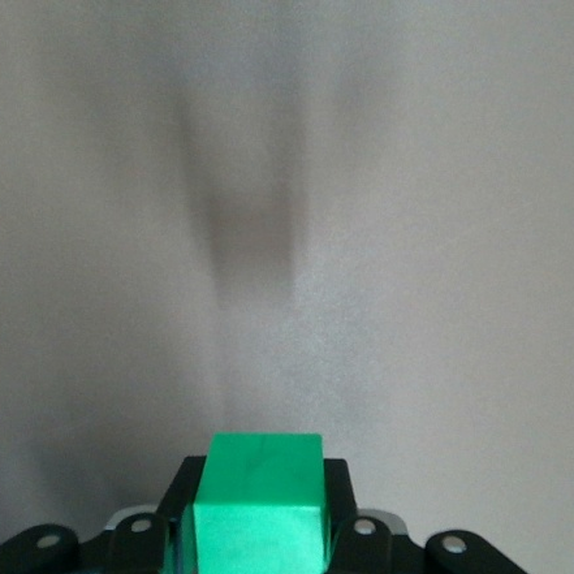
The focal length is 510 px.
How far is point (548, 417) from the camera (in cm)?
27.6
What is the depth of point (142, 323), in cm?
25.2
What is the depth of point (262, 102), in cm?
21.0
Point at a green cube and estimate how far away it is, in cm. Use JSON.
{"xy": [259, 501], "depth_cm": 12.5}
